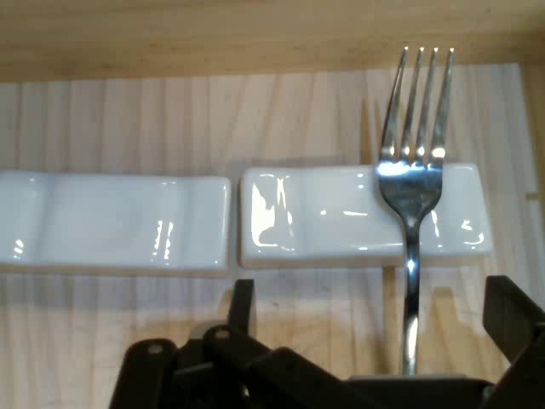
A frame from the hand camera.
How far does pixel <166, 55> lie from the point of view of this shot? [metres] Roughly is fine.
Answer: Roughly 0.23 m.
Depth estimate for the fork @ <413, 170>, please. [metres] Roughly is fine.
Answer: Roughly 0.22 m.
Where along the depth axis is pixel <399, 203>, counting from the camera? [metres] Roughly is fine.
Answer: Roughly 0.22 m.
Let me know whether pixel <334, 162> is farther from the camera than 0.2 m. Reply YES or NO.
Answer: YES.
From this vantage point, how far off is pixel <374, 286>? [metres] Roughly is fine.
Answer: Roughly 0.23 m.
